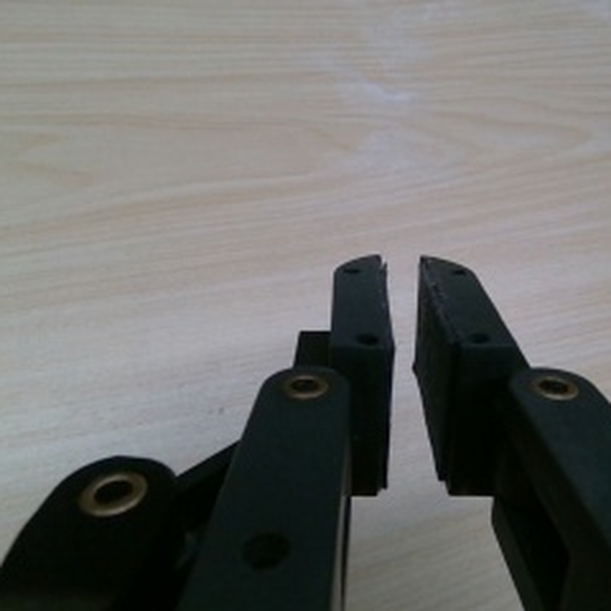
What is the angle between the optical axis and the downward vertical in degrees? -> Approx. 34 degrees
